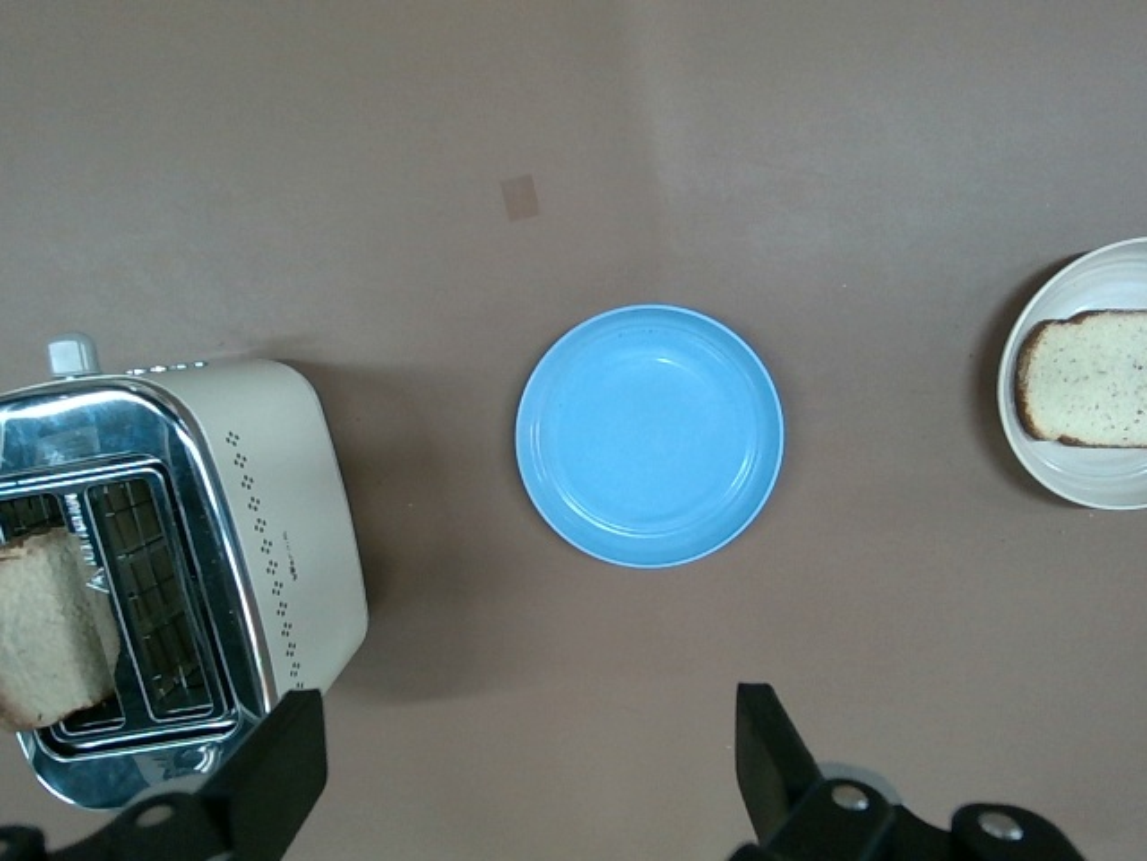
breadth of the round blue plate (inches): 7.8
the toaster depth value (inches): 14.4
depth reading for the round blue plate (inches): 20.9
